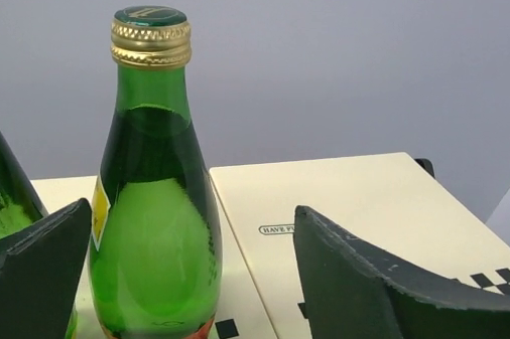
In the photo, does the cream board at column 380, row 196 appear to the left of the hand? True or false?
false
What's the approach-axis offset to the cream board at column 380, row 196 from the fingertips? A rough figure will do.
13 centimetres
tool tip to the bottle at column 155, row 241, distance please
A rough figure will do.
3 centimetres
